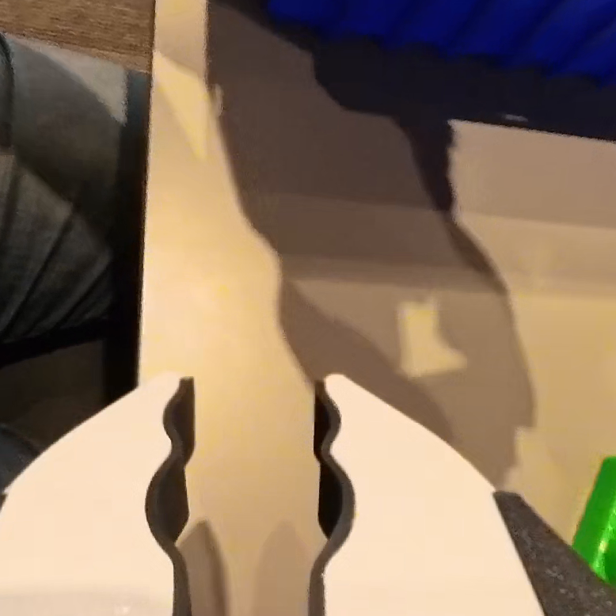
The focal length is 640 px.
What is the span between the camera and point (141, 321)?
275 mm

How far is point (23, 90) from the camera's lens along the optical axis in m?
0.441

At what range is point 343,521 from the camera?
8.8 centimetres

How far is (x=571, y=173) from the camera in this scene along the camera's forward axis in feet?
1.206

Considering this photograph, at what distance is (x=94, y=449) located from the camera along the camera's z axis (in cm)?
9.8

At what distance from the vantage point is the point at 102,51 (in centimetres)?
117.9

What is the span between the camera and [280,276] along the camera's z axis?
30.1 cm

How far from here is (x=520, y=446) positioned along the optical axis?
1.034 ft
